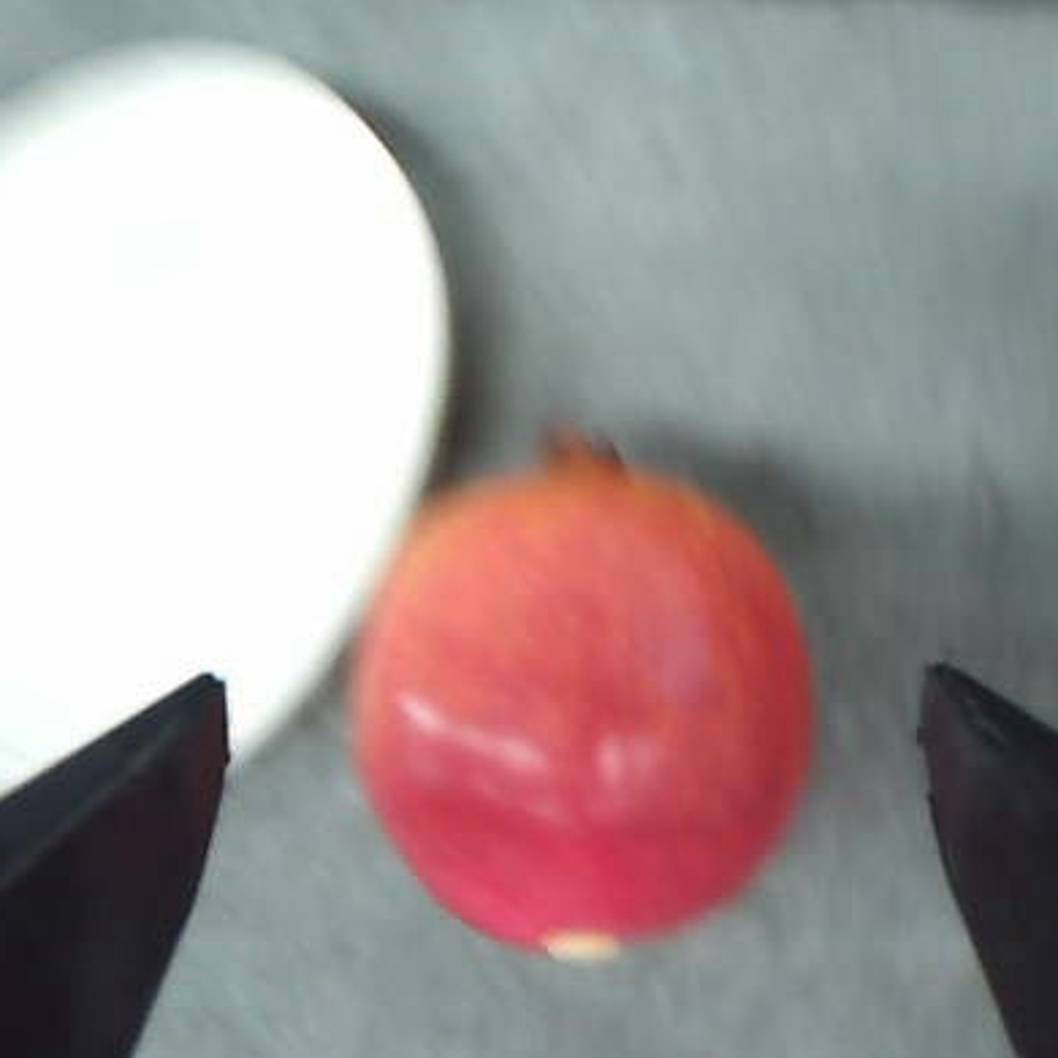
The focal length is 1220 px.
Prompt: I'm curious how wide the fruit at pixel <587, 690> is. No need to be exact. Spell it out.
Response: seven centimetres

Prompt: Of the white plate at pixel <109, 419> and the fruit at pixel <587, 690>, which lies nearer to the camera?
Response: the fruit

